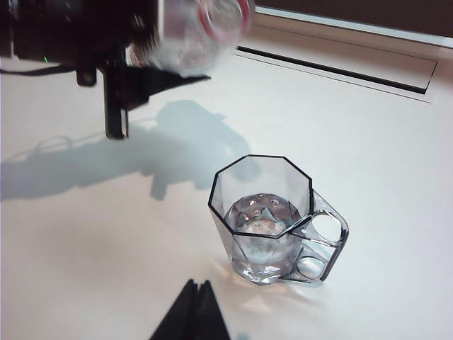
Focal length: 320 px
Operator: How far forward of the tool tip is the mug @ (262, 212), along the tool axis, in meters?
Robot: 0.185 m
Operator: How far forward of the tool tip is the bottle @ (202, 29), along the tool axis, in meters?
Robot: 0.146 m
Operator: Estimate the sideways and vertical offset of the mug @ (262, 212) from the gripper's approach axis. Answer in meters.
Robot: Right 0.036 m, down 0.119 m
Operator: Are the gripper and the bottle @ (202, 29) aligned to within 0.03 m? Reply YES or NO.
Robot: NO
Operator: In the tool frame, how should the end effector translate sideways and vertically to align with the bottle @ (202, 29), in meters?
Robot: Left 0.011 m, up 0.052 m
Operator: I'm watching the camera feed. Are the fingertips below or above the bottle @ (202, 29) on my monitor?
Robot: Below
